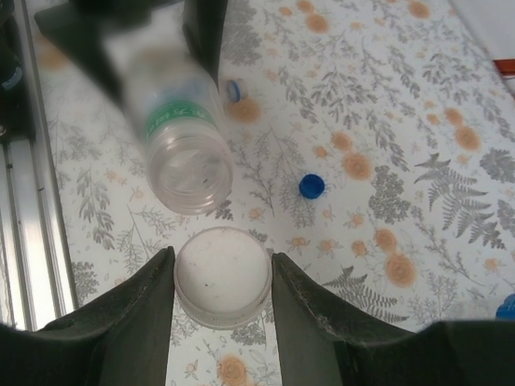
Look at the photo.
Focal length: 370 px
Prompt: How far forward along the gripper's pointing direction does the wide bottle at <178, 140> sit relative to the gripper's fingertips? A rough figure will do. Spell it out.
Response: five centimetres

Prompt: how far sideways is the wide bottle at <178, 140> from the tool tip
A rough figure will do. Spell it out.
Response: left: two centimetres

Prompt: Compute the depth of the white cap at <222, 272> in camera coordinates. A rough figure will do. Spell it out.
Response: fifteen centimetres

